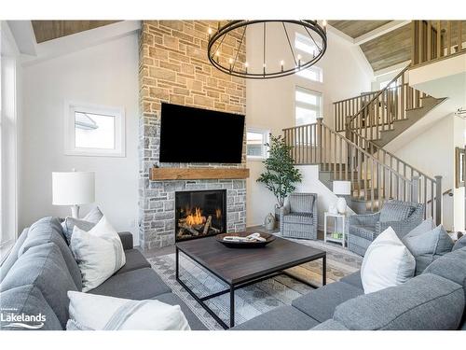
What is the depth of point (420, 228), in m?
1.97
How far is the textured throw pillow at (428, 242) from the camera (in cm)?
163.7
